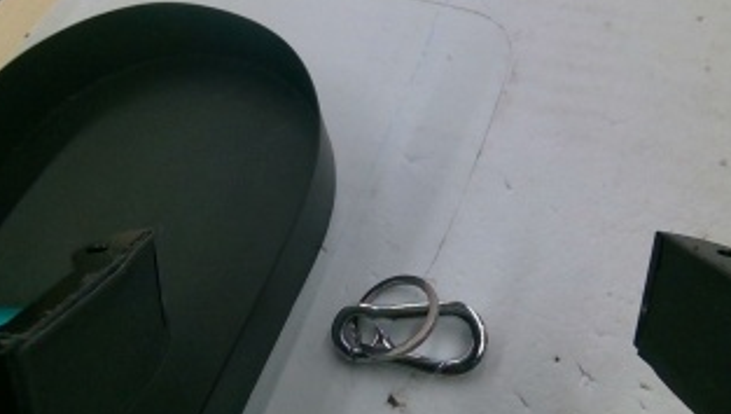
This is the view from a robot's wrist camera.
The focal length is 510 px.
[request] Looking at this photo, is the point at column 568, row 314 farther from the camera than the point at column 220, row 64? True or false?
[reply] False.
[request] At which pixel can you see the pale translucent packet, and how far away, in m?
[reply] No pale translucent packet in view.
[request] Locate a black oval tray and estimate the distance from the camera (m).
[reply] column 316, row 176, 0.166 meters
